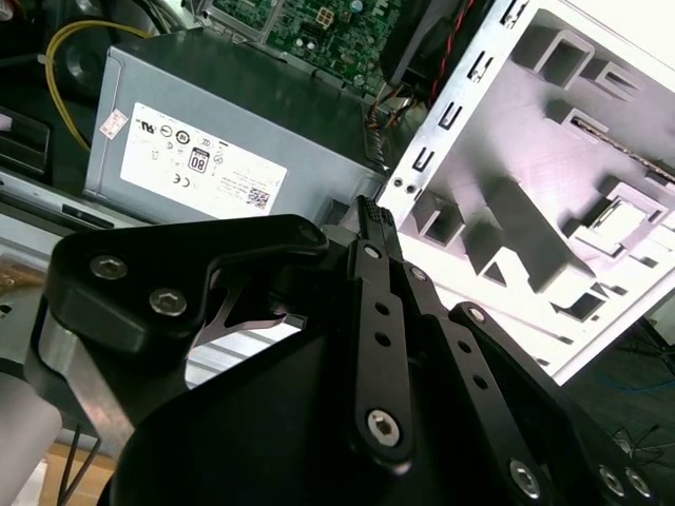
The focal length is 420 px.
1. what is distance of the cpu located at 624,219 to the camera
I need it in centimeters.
37.0 cm
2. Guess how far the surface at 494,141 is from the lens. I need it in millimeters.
352 mm
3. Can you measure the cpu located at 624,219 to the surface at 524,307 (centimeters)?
13.3 cm
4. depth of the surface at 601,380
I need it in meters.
1.697 m
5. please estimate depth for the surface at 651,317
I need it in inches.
53.4 in
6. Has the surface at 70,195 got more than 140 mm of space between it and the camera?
yes
